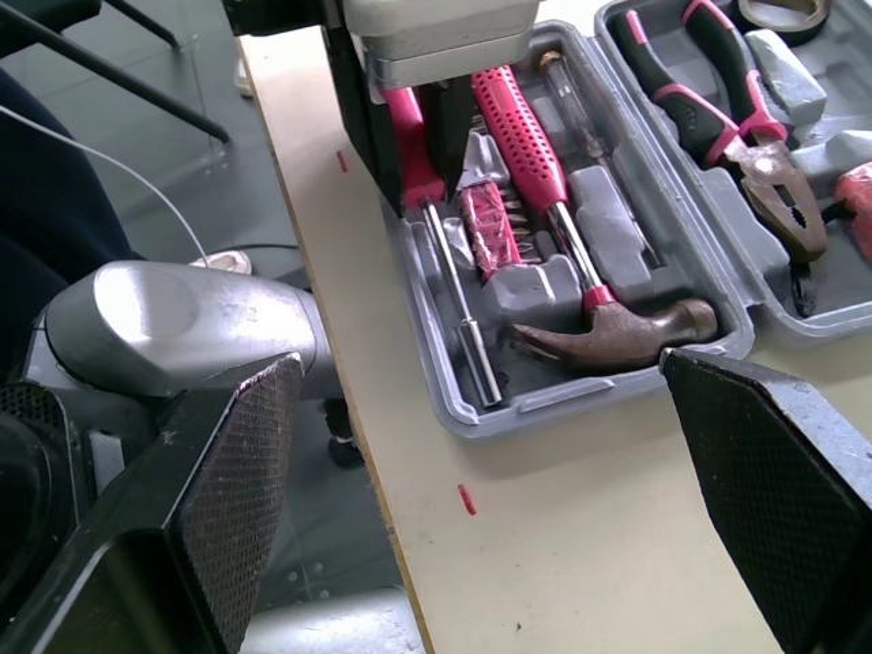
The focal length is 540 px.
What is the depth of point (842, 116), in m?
0.241
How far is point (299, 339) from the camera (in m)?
0.411
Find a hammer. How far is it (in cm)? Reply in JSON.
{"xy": [624, 341], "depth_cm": 19.7}
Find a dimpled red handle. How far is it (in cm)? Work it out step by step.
Pixel: (525, 149)
Edge pixels: (499, 148), (541, 128)
Size in pixels = sqrt((541 - 499)^2 + (148 - 128)^2) = 47 px
Actual size: about 2.2 cm
Depth = focal length * actual size / size in pixels = 540 * 2.2 / 47 = 25.3 cm
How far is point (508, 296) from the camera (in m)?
0.211
